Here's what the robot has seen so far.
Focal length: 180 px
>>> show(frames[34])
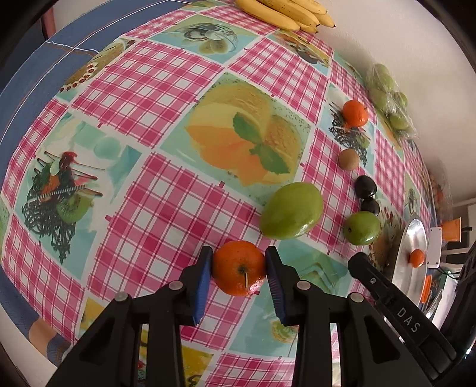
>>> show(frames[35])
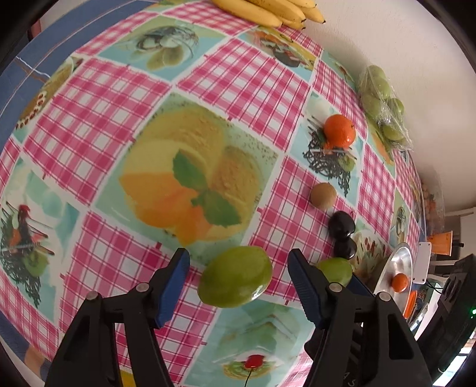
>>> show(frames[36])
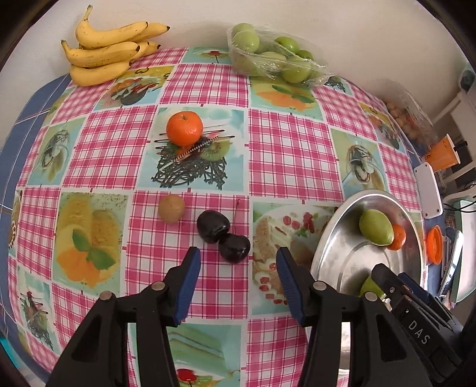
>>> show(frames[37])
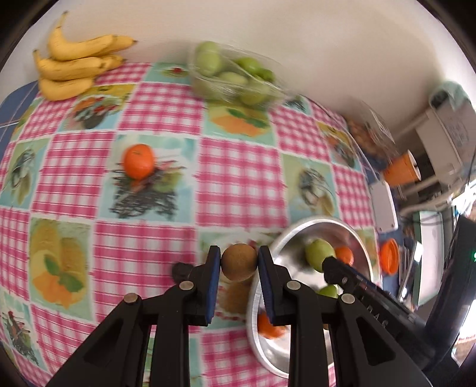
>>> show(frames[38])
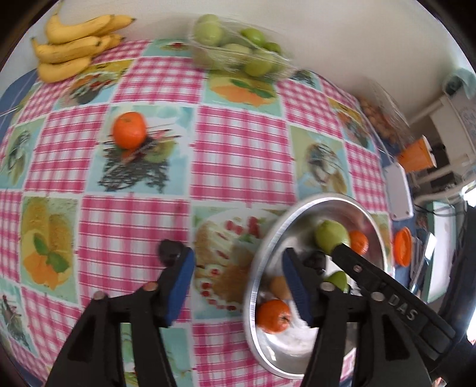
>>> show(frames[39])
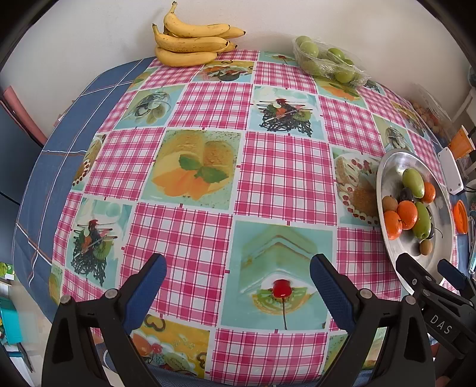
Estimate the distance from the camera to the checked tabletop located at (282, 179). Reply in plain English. From the lens, the checked tabletop located at (282, 179) is about 21.7 cm away.
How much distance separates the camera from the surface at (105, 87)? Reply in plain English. In this image, the depth of the surface at (105, 87) is roughly 33.9 cm.
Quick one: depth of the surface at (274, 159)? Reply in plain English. From where the picture was taken, the surface at (274, 159) is about 22.7 cm away.
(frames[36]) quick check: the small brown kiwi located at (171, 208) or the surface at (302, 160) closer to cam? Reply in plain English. Of the small brown kiwi located at (171, 208) and the surface at (302, 160), the lower depth value goes to the small brown kiwi located at (171, 208).
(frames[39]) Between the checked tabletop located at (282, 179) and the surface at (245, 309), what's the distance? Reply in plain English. The estimated distance from the surface at (245, 309) to the checked tabletop located at (282, 179) is 15.4 cm.
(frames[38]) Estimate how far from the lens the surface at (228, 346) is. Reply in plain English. The camera depth at the surface at (228, 346) is 15.2 cm.
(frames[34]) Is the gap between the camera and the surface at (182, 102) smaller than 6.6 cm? Nope.
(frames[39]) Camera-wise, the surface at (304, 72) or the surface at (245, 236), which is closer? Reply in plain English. Between the surface at (245, 236) and the surface at (304, 72), the nearer to the camera turns out to be the surface at (245, 236).
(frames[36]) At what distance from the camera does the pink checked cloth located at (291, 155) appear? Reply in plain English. The estimated depth of the pink checked cloth located at (291, 155) from the camera is 21.1 cm.
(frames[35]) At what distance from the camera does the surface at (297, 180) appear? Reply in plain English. The surface at (297, 180) lies at roughly 16.7 cm from the camera.
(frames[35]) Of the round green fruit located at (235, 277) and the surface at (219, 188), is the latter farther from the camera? Yep.
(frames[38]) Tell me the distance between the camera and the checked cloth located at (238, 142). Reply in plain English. The z-distance from the camera to the checked cloth located at (238, 142) is 20.9 cm.
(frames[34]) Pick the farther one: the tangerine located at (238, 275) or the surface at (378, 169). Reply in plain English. Given the tangerine located at (238, 275) and the surface at (378, 169), the farther one from the lens is the surface at (378, 169).
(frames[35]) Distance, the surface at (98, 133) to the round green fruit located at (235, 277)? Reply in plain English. The straight-line distance between the surface at (98, 133) and the round green fruit located at (235, 277) is 15.0 cm.
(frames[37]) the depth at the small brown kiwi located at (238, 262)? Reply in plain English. By my estimate, the small brown kiwi located at (238, 262) is 11.4 cm from the camera.
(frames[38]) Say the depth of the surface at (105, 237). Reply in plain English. The depth of the surface at (105, 237) is 14.5 cm.
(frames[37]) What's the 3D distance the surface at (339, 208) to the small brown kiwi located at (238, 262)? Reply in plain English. The segment joining the surface at (339, 208) and the small brown kiwi located at (238, 262) has a length of 25.9 cm.
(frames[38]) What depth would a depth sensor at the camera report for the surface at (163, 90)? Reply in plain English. Relative to the camera, the surface at (163, 90) sits at a depth of 19.7 cm.
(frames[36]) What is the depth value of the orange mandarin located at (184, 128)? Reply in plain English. The estimated depth of the orange mandarin located at (184, 128) from the camera is 16.9 cm.
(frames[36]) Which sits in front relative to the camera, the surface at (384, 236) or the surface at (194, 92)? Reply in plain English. From the camera's viewpoint, the closer of the surface at (384, 236) and the surface at (194, 92) is the surface at (384, 236).
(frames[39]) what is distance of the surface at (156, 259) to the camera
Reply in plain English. The range from the camera to the surface at (156, 259) is 9.6 cm.
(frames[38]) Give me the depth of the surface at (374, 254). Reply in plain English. The surface at (374, 254) sits 21.3 cm from the camera.
